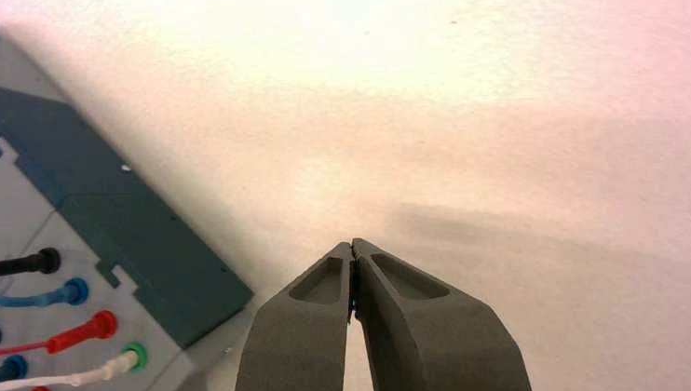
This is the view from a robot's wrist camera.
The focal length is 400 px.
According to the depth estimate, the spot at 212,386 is 27.7 centimeters from the camera.
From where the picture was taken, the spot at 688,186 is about 22.4 centimeters away.
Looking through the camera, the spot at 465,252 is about 24.5 centimeters away.
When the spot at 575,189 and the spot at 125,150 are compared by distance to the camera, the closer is the spot at 575,189.
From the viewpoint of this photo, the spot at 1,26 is 30.9 centimeters away.
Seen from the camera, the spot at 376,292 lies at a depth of 10.4 centimeters.
